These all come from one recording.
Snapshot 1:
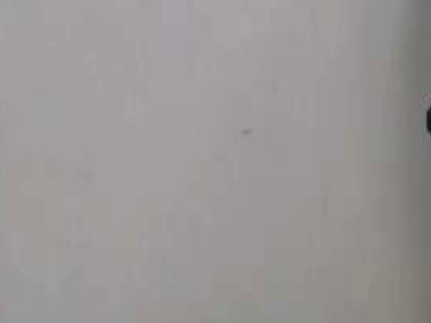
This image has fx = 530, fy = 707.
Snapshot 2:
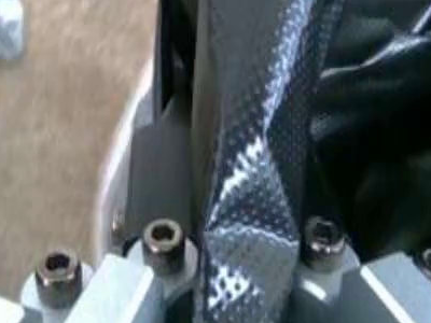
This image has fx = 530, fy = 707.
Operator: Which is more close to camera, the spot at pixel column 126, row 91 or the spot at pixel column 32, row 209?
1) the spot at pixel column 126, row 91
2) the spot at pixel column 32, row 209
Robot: 2)
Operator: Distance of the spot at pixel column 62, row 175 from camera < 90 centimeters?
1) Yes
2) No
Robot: 1)
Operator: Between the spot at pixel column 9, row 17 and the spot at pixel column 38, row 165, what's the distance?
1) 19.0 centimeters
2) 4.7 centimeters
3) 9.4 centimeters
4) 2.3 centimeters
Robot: 3)
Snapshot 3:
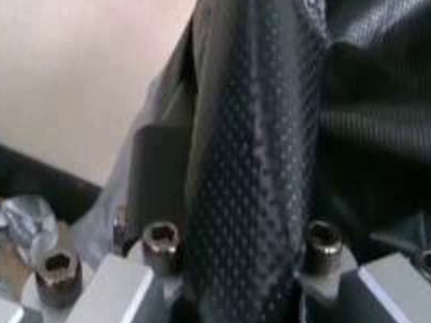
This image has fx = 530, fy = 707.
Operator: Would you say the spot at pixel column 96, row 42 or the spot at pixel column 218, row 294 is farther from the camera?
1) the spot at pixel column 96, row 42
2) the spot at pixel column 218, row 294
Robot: 1)
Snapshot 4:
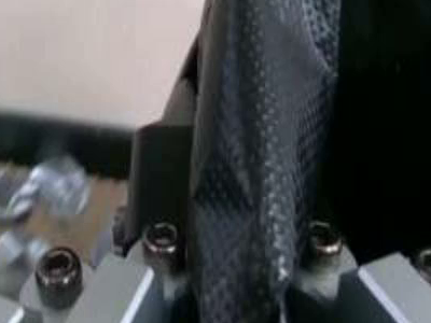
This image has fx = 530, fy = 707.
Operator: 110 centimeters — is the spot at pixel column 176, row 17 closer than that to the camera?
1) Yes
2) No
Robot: 1)
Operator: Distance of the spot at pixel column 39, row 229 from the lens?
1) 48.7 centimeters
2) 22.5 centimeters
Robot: 1)
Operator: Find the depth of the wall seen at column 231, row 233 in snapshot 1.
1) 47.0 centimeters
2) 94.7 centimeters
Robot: 1)
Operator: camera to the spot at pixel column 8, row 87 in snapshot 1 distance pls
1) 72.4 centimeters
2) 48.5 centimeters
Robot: 2)
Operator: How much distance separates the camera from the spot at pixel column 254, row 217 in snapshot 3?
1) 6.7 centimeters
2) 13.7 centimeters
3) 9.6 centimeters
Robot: 3)
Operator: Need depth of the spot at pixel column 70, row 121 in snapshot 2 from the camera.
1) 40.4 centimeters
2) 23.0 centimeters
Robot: 1)
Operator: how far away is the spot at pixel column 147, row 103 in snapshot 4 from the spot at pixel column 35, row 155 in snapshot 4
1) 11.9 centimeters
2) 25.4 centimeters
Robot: 1)
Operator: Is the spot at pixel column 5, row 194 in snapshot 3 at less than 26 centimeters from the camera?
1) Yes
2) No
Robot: 2)
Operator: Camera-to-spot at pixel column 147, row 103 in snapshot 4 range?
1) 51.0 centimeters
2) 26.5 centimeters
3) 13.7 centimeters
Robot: 1)
